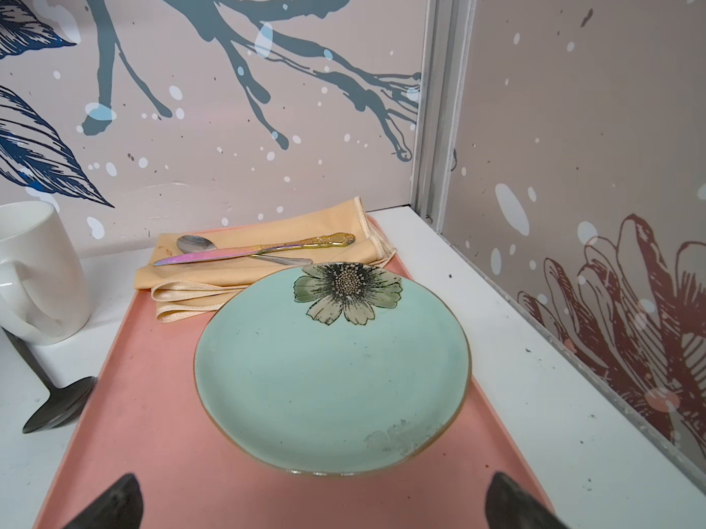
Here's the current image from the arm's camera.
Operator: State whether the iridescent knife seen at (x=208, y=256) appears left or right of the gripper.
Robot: Left
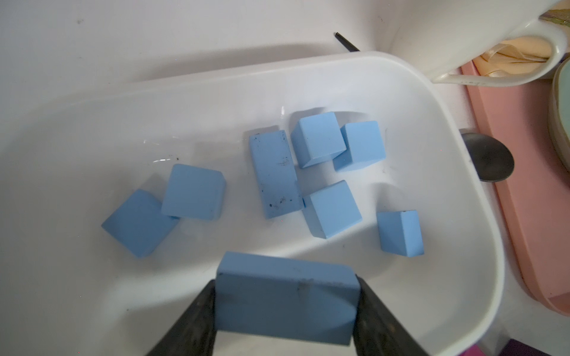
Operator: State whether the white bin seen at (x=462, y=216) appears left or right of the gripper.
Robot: Right
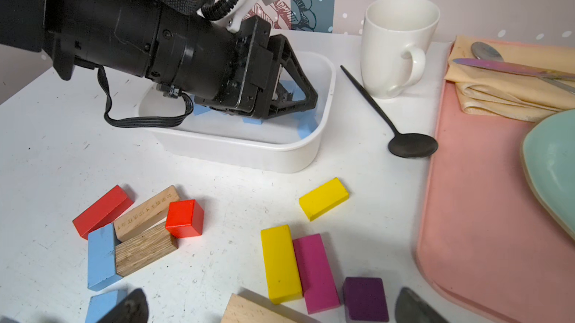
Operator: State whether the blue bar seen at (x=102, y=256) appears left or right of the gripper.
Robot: Left
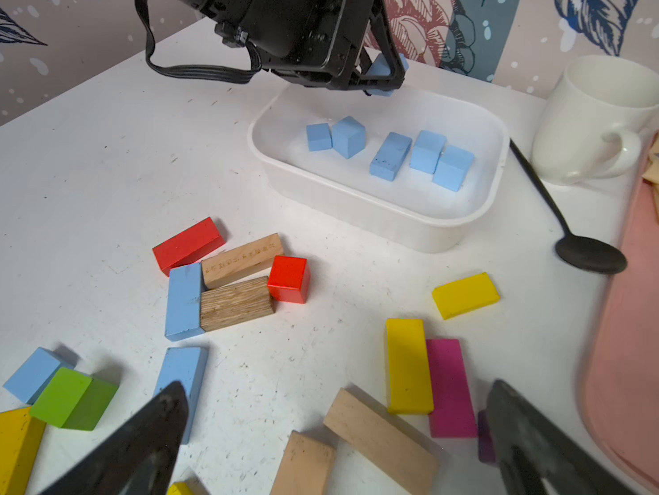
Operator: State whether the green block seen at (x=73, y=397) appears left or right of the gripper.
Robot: Left
